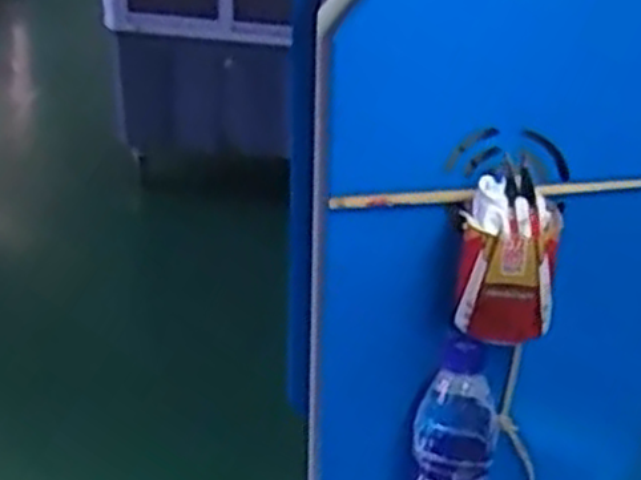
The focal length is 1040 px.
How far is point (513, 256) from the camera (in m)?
0.677
